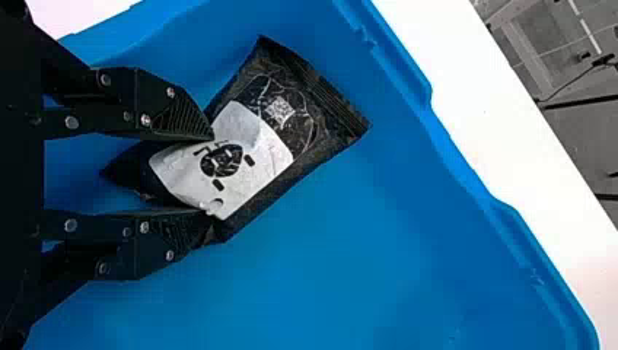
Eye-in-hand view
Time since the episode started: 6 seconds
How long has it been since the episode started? 6 seconds
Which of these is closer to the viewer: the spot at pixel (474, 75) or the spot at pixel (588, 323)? The spot at pixel (588, 323) is the nearer one.
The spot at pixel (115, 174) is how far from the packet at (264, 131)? They're about 8.4 centimetres apart.
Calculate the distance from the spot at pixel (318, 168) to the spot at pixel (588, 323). Looks like 20.1 centimetres.
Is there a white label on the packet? Yes, there is.
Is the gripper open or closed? Open
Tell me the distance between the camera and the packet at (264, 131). It's about 18.1 centimetres away.
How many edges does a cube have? A cube has twelve edges.
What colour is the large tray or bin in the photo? Blue
